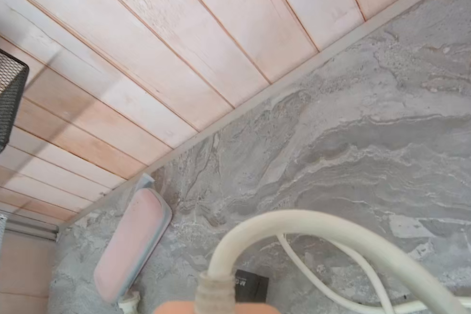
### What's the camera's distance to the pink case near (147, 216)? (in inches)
19.3

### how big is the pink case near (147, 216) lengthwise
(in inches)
6.9

